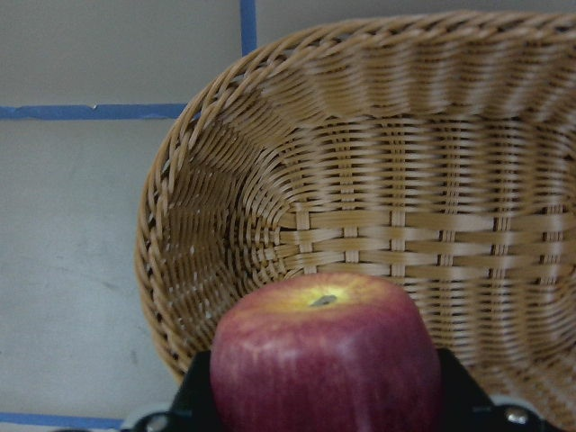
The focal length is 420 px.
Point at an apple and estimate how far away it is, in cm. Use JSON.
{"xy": [322, 351], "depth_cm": 12.1}
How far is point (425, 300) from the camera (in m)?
0.276
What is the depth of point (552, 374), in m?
0.268
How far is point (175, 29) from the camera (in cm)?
27.2
